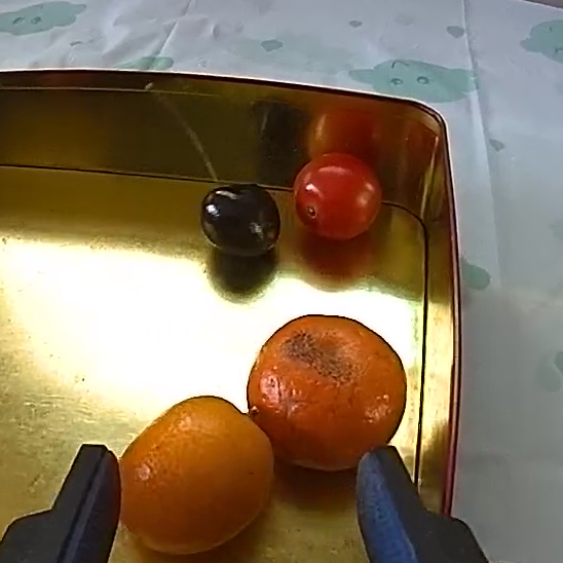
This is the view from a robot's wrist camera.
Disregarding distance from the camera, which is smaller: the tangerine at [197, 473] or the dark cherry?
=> the dark cherry
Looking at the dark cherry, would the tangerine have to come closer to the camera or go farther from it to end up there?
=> farther
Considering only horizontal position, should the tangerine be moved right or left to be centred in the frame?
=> right
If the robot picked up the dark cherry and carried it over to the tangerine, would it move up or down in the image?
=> down
